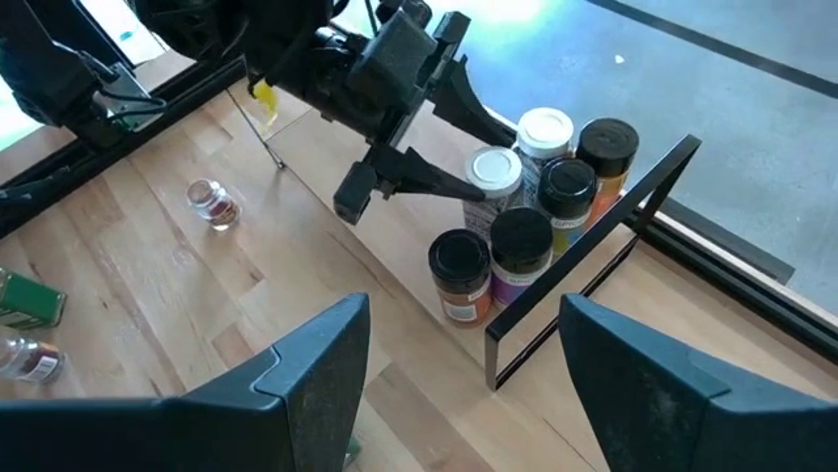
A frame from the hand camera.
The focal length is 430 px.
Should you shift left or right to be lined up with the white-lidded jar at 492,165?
right

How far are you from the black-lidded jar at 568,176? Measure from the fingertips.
Distance is 24.5 cm.

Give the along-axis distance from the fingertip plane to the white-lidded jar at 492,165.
Roughly 23.9 cm ahead of the tips.

